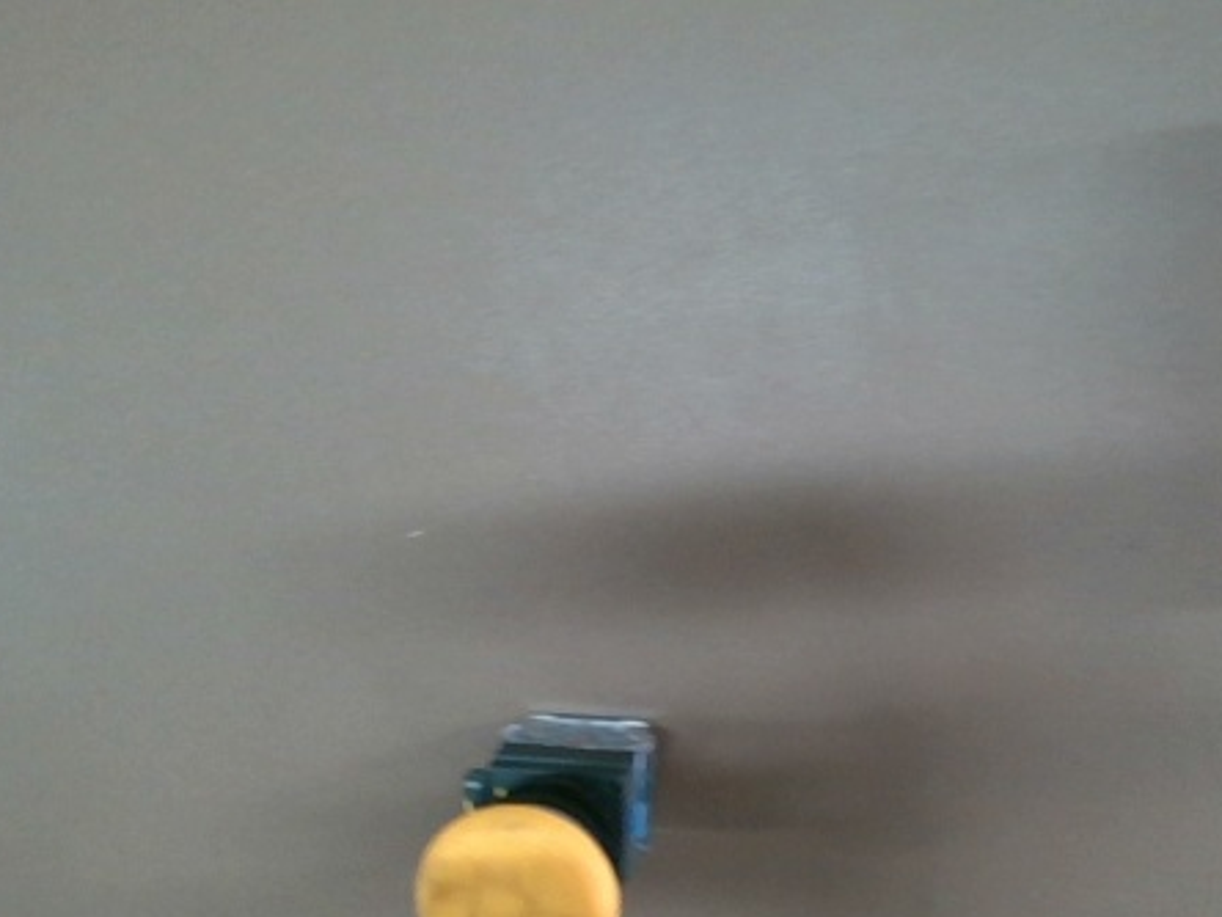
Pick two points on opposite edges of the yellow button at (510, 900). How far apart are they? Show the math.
Actual span: about 3.8 cm
Edges: (416, 900), (620, 900)
Span in pixels = 620 - 416 = 204 px
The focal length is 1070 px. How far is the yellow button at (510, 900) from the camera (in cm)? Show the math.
Depth = focal length * actual span / span in pixels = 1070 * 3.8 / 204 = 19.9 cm
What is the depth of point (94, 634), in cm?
27.7
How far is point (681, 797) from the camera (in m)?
0.278
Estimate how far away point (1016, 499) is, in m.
0.260
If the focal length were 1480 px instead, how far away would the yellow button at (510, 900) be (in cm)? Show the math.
Depth = focal length * actual span / span in pixels = 1480 * 3.8 / 204 = 27.6 cm
